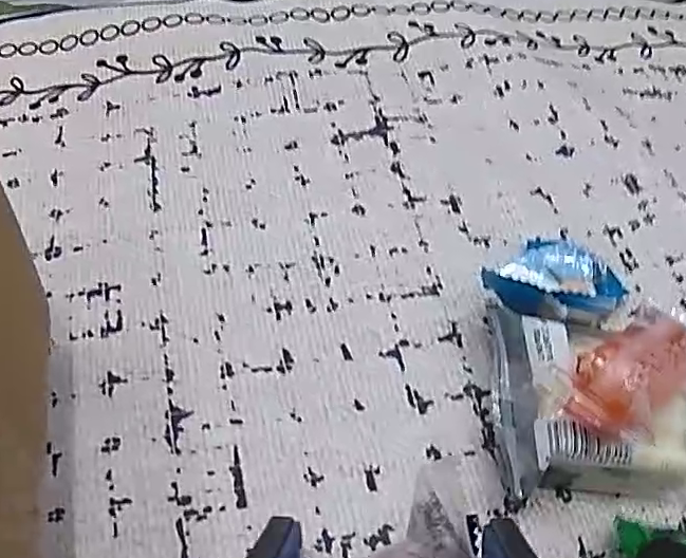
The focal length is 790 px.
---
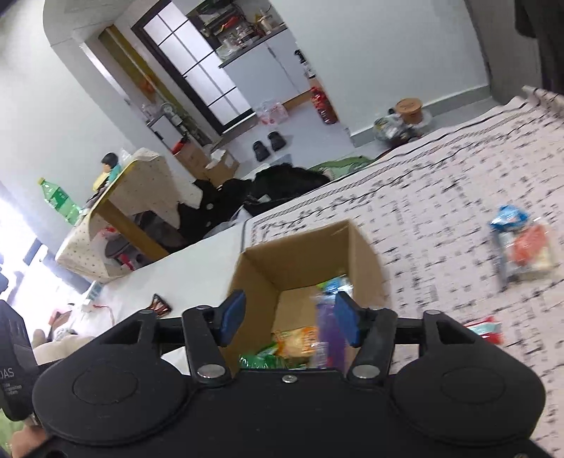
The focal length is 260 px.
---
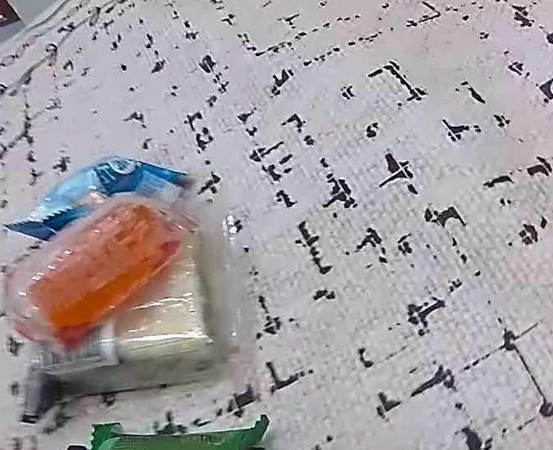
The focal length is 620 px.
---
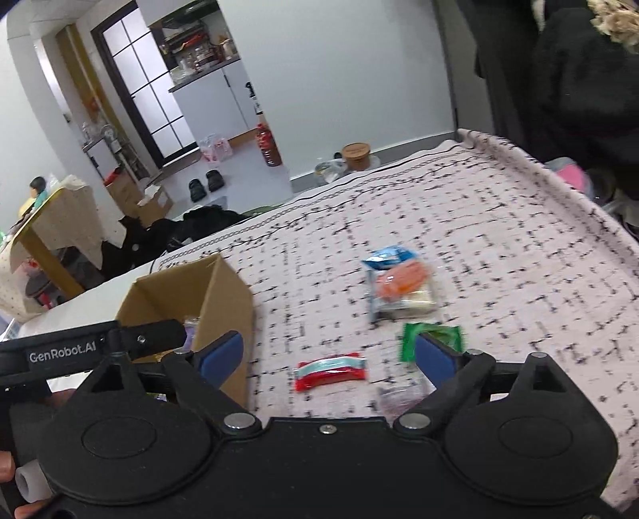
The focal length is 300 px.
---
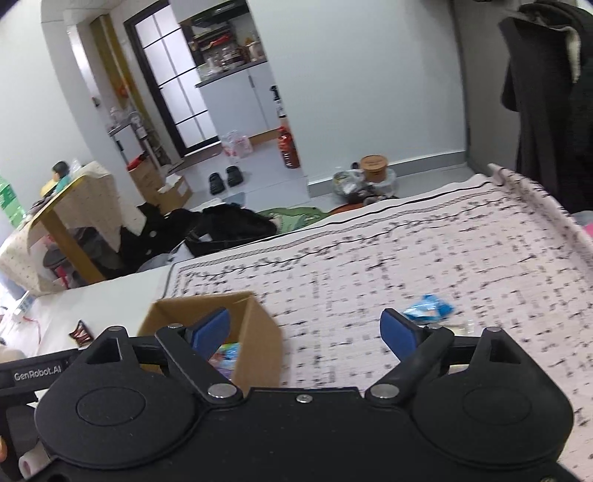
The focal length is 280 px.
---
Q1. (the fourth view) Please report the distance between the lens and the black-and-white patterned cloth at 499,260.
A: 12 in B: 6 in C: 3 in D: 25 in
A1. A

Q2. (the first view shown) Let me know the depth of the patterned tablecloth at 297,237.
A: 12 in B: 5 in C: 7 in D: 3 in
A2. A

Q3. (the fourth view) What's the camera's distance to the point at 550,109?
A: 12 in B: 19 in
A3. A

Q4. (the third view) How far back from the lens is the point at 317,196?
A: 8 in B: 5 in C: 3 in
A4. A

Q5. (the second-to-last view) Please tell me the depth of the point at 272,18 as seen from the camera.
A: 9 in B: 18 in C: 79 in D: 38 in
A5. D

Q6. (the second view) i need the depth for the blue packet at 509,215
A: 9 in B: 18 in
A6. A

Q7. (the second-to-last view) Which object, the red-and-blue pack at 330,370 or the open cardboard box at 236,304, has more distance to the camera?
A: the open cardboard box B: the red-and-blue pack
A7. A

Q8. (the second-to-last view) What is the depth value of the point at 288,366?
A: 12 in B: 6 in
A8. A

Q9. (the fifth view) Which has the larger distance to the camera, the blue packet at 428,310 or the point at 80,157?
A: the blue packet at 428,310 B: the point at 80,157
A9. B

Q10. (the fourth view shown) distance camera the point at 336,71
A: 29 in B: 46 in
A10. B

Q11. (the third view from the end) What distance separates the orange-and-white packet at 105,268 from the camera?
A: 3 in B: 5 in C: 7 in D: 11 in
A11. C

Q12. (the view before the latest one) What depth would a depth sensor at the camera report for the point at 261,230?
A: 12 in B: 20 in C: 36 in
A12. B

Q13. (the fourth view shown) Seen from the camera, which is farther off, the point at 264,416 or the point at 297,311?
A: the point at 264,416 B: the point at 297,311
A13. B

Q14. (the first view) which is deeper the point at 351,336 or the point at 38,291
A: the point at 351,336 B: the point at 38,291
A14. A

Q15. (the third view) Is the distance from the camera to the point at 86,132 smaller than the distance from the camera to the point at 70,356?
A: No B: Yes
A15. A

